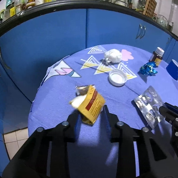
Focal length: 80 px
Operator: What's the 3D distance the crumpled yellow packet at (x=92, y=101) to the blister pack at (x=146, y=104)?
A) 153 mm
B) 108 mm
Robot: B
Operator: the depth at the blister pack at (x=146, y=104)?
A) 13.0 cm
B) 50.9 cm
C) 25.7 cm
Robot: A
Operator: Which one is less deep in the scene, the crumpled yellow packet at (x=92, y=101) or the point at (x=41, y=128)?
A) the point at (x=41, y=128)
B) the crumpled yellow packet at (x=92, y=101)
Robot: A
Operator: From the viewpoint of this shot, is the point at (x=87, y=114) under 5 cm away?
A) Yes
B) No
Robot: B
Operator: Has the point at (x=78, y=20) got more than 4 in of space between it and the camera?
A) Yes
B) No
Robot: A
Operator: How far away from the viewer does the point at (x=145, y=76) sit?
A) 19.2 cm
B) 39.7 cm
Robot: A
